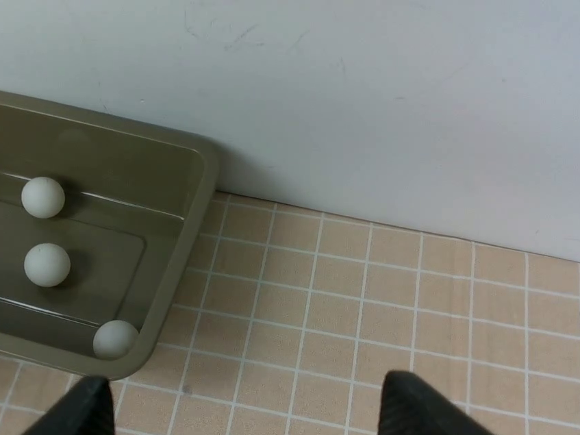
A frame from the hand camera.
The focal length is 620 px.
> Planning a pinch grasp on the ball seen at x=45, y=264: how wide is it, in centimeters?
4.0 centimeters
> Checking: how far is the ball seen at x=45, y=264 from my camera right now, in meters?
0.555 meters
